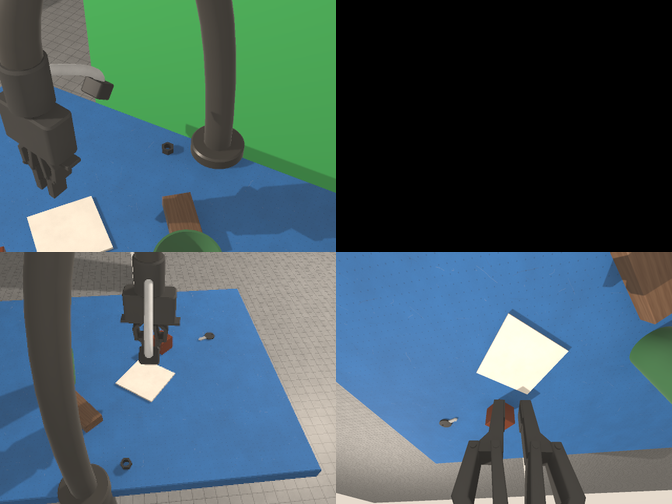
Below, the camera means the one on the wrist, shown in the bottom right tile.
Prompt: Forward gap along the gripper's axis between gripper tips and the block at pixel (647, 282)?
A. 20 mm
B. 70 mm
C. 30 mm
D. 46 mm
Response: B.

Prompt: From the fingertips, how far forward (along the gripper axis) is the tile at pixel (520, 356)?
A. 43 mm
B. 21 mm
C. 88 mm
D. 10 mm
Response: C.

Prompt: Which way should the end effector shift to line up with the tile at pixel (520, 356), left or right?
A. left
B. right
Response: B.

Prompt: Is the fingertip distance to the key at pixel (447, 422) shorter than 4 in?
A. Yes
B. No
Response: B.

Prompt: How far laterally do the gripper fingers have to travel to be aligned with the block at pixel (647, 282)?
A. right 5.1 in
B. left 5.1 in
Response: A.

